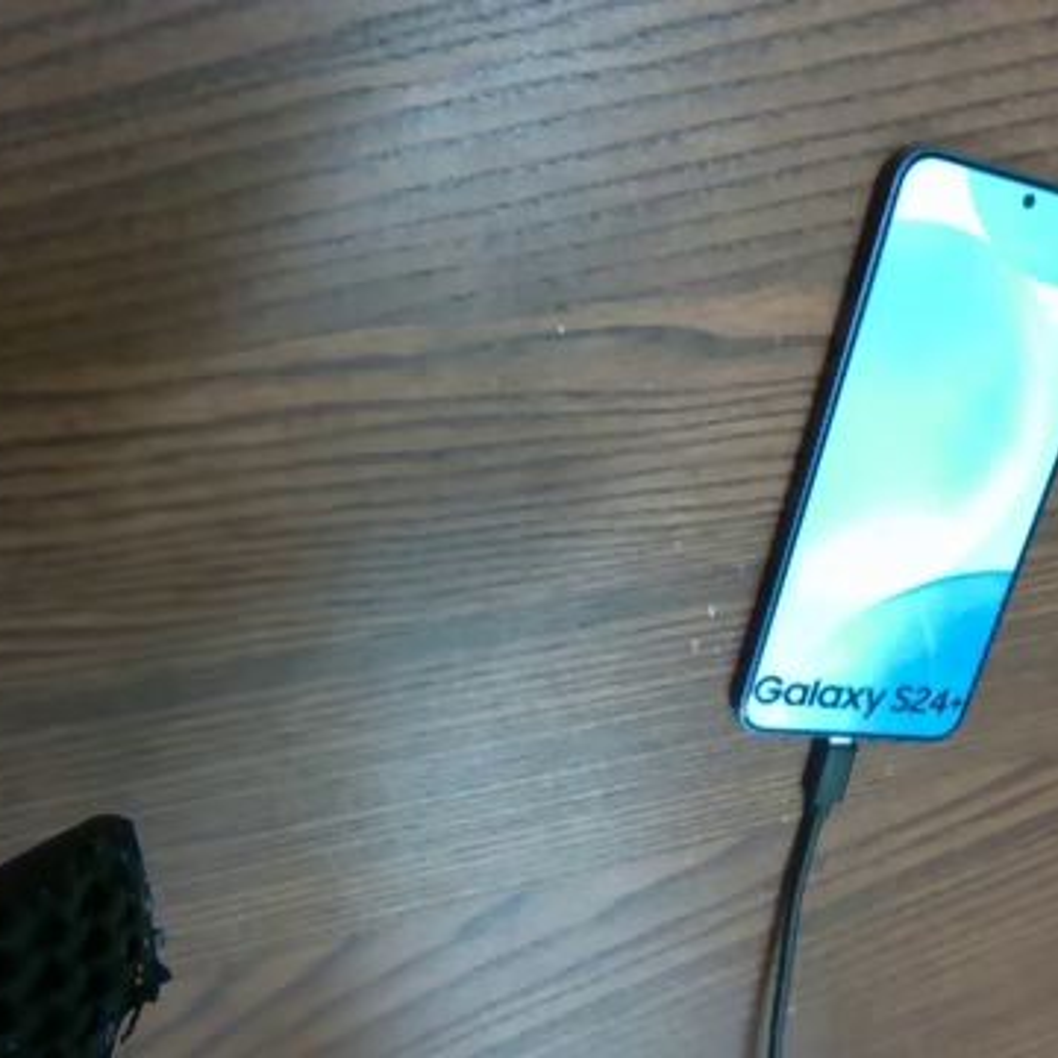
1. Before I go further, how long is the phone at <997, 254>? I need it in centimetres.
15.6 centimetres
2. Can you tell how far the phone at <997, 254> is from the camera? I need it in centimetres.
23.6 centimetres
